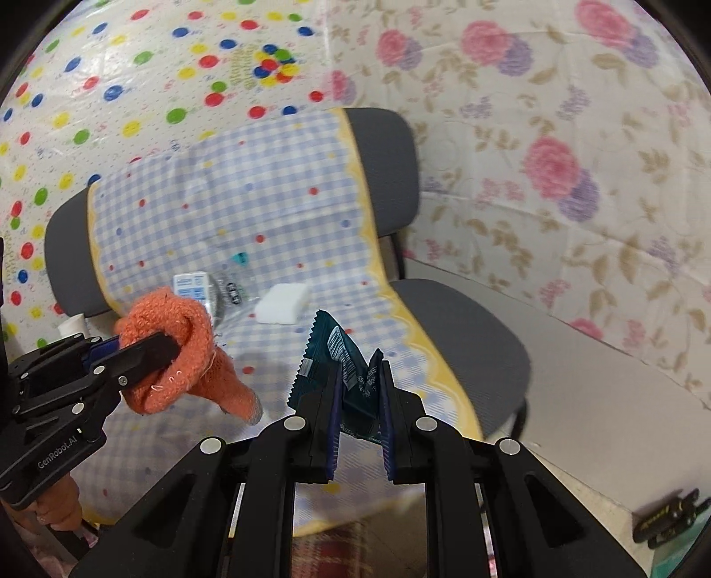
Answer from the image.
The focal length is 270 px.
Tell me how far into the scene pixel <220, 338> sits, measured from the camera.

Depth: 39.0 cm.

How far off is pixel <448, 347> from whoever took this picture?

Approximately 32.6 cm.

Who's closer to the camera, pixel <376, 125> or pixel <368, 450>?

Pixel <368, 450>, I think.

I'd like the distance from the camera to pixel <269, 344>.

37.3 cm or so.

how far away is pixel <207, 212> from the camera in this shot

Looks like 42.5 cm.

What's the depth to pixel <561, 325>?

42.8 cm from the camera.

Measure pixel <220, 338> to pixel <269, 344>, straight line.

Roughly 9.3 cm.

